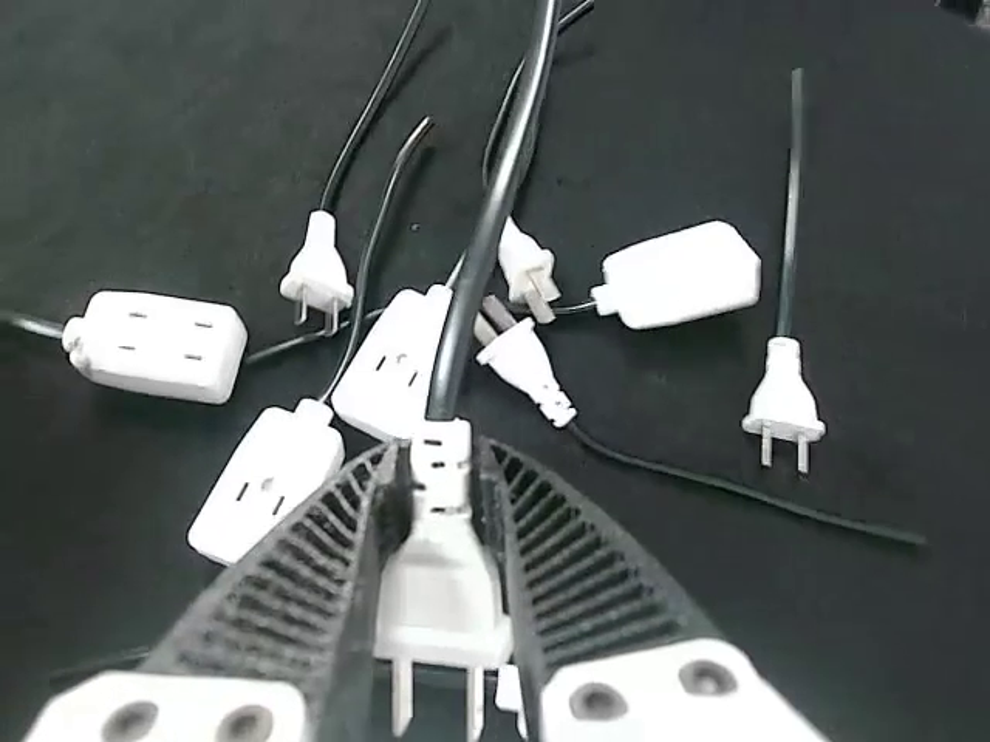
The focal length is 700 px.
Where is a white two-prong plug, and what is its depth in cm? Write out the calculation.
Location: (528, 263)
Endpoints: (517, 226), (544, 322)
Span in the image = sqrt((544 - 517)**2 + (322 - 226)**2) = 100 px
True span ~ 3.8 cm
Depth = focal length * true span / span in the image = 700 * 3.8 / 100 = 26.6 cm
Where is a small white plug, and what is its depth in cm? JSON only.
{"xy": [781, 405], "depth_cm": 24.8}
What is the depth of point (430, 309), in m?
0.242
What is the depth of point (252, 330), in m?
0.258
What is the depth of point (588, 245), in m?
0.281
